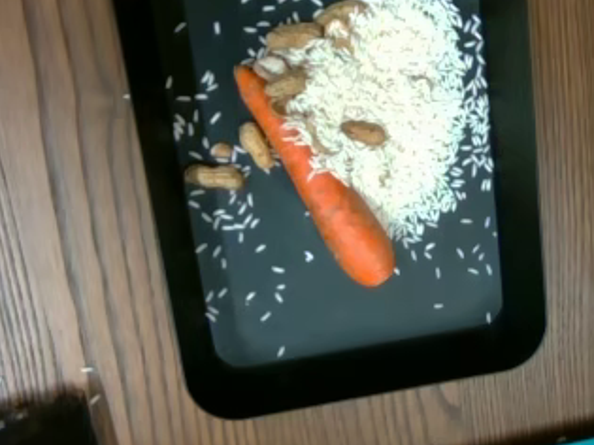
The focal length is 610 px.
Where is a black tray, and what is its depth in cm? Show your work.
Location: (349, 342)
Edges: (143, 149), (532, 121)
Apparent size = sqrt((532 - 143)^2 + (149 - 121)^2) = 390 px
True size: about 20.5 cm
Depth = focal length * true size / apparent size = 610 * 20.5 / 390 = 32.1 cm
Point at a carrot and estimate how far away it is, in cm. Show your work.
Location: (357, 242)
Edges: (241, 67), (384, 280)
Apparent size = sqrt((384 - 241)^2 + (280 - 67)^2) = 257 px
True size: about 12.8 cm
Depth = focal length * true size / apparent size = 610 * 12.8 / 257 = 30.4 cm
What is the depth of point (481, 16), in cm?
32.4
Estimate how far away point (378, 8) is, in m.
0.309
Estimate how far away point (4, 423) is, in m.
0.318
